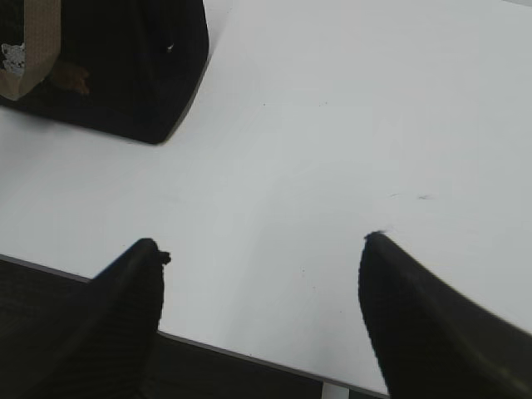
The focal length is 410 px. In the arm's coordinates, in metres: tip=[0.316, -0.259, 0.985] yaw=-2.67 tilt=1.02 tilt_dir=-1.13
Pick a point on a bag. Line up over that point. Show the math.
Bag: pixel (125, 67)
Where the gripper would land: (241, 385)
Error right in the image: about -0.108 m
Error up in the image: about 0.239 m
Image right, in the arm's axes = (cos(yaw), sin(yaw)) = (cos(-2.67), sin(-2.67)) = (-0.891, -0.454)
Image up, in the arm's axes = (-sin(yaw), cos(yaw)) = (0.454, -0.891)
Move = error right * image right + error up * image up = -0.108 * (-0.891, -0.454) + 0.239 * (0.454, -0.891) = (0.205, -0.164) m
New position = tip + move = (0.316, -0.259) + (0.205, -0.164) = (0.521, -0.423) m
Length of the move = sqrt(0.205^2 + (-0.164)^2) = 0.263 m
Already lined up (within 0.02 m)? 0.263 >= 0.02, so no
